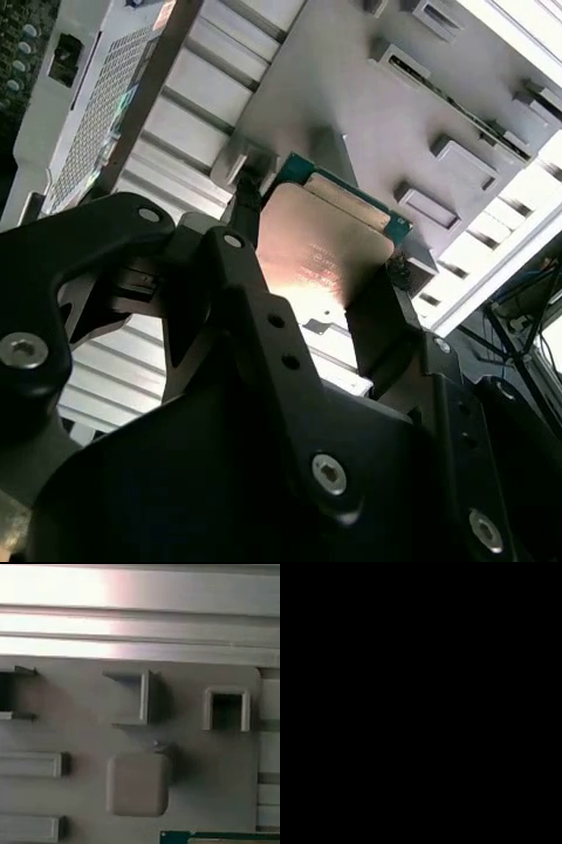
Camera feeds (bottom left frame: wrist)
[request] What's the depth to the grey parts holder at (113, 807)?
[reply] Around 26.0 centimeters
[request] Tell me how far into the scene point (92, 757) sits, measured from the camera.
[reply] Around 40.4 centimeters
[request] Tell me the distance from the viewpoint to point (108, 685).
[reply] Around 40.5 centimeters
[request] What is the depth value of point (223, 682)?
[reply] Around 39.3 centimeters
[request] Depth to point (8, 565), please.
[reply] Around 42.8 centimeters
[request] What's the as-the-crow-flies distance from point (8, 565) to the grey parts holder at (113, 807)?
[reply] Around 24.8 centimeters
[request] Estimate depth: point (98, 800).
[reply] Around 40.3 centimeters
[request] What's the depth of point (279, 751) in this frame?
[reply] Around 39.1 centimeters
